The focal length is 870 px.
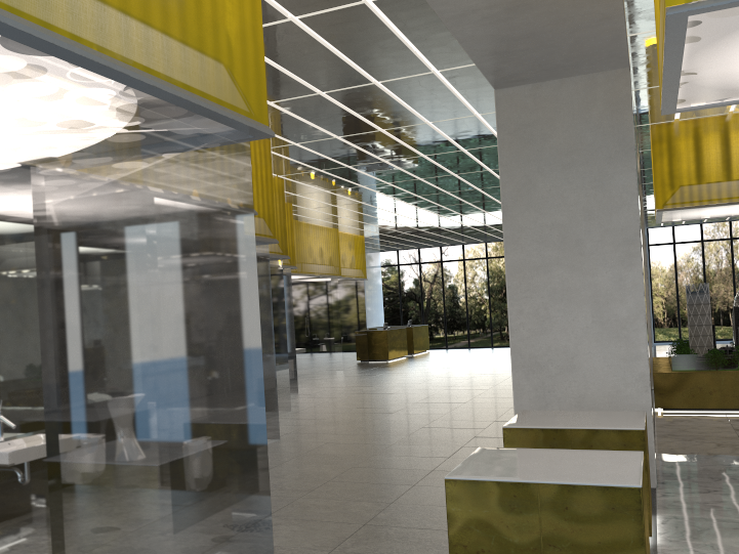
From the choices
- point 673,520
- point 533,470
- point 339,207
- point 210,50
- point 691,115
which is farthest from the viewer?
point 339,207

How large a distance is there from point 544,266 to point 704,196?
8.31 m

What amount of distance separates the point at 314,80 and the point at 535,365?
511 cm

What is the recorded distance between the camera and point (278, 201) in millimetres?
22150

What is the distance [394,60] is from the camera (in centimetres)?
1290

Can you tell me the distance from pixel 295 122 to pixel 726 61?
9.47 m

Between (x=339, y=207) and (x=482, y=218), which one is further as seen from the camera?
(x=482, y=218)

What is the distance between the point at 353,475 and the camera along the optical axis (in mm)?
13316

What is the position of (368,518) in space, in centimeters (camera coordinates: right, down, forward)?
(-3, 283, 1054)

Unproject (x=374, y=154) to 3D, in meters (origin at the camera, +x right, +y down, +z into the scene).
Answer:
(0.06, -2.72, 20.30)

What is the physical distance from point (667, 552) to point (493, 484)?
3219 millimetres

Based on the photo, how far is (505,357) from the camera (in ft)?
139

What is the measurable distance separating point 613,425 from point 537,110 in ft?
16.0

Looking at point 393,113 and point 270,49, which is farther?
point 393,113

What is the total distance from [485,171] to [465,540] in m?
18.5

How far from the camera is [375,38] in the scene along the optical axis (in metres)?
11.7

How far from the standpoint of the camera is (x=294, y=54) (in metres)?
12.0

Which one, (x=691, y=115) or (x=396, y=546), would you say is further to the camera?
(x=691, y=115)

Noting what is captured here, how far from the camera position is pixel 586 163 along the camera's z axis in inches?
500

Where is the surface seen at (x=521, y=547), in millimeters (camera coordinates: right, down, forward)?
(1045, 1963, 6798)

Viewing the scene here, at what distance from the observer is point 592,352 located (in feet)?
41.4

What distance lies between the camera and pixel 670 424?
18507mm

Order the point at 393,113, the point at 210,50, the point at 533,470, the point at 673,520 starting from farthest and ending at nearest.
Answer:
the point at 393,113 → the point at 673,520 → the point at 533,470 → the point at 210,50
